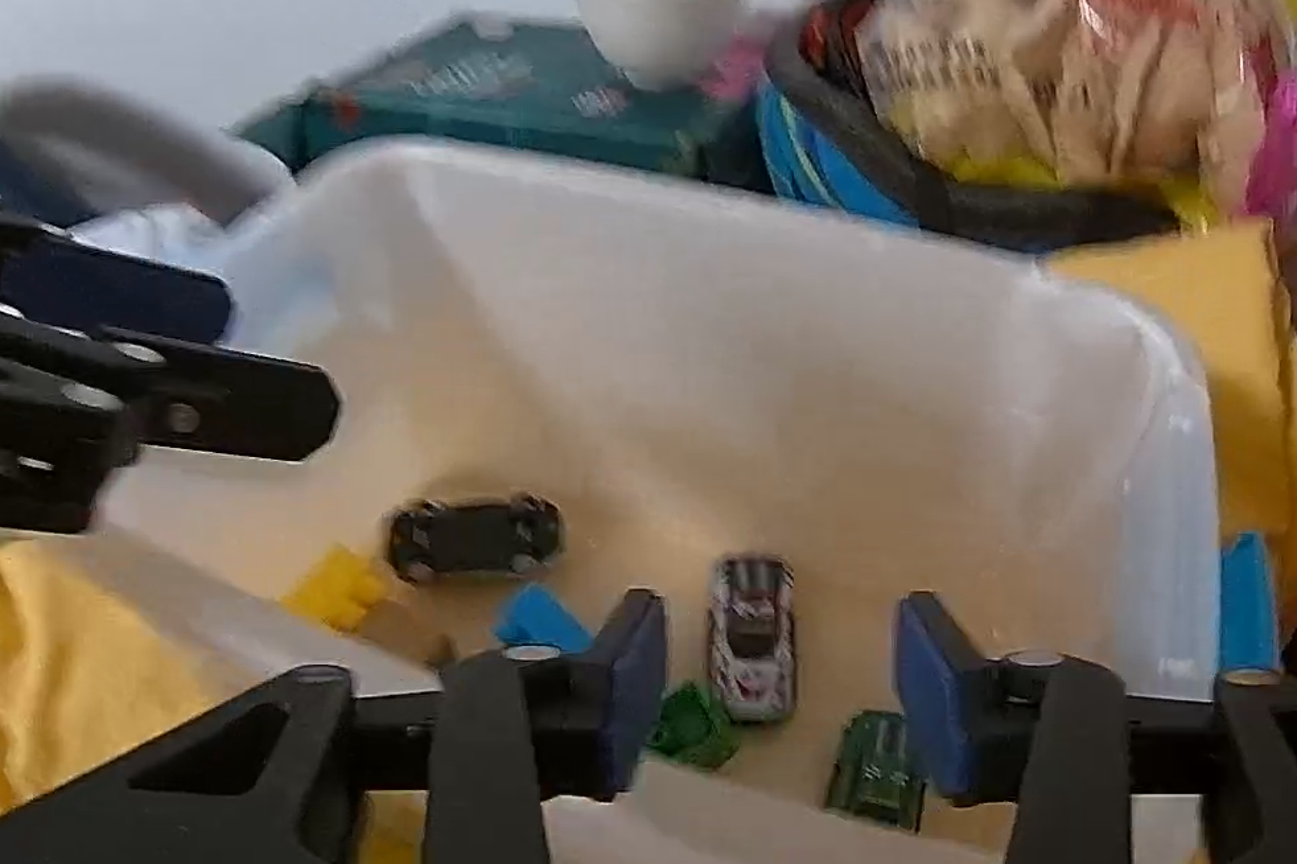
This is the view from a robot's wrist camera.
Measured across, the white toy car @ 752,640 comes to 1 inch.
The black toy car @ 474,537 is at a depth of 13 inches.
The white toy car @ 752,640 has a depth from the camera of 12 inches.
